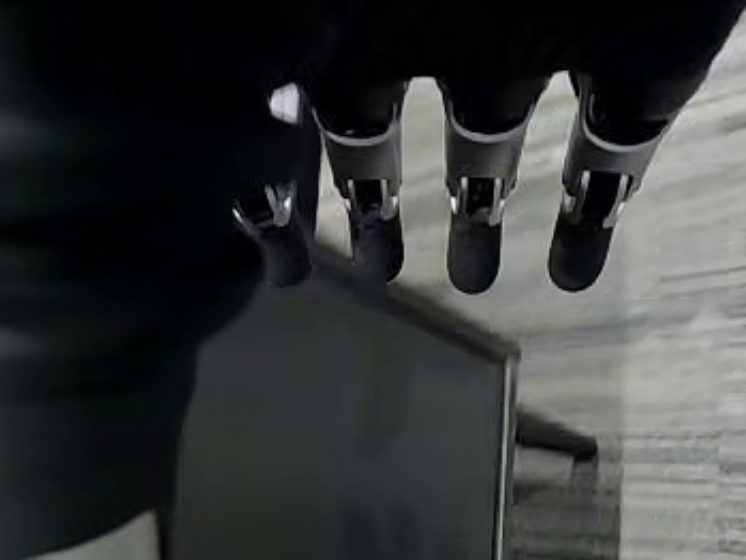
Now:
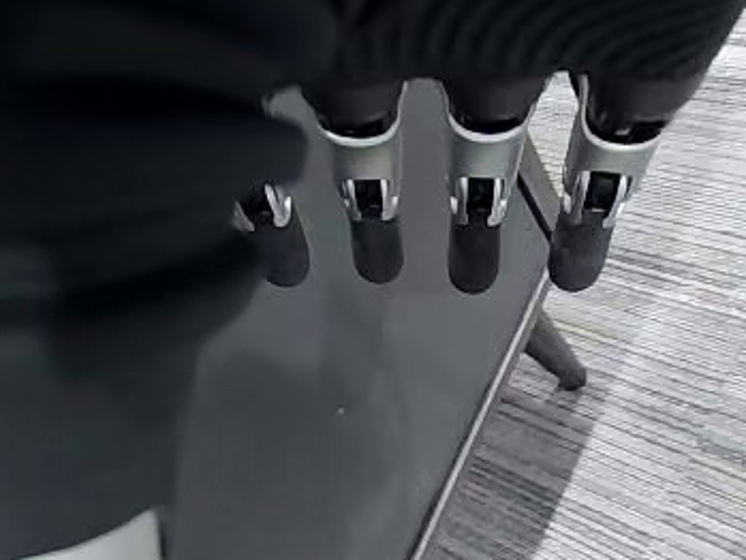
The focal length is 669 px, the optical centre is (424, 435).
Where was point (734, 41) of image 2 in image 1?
hidden
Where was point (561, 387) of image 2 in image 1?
[577, 461]
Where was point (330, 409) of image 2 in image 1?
out of view
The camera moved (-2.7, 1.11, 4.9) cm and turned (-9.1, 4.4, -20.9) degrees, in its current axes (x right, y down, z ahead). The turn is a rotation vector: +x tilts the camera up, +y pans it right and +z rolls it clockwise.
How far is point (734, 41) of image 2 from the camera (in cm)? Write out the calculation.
Match in image 1: hidden, so can't triangulate
Depth ≈ 63.8 cm
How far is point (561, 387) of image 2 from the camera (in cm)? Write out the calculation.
Match in image 1: (577, 461)
Lens distortion: small
With the camera's turn undone = (577, 461) rotated by (9.1, -4.4, 20.9) degrees = (525, 400)
Shift in x = 525 − 561 = -36 px
Pixels from centre = 525 − 424 = 101 px
Depth = (focal length × move right − pixels from centre × move ahead) / shift = (669 × (-2.7) − 101 × 4.9) / (-36) = (-1806.3 − 494.9) / (-36) = -2301.2 / (-36) = 63.9 cm
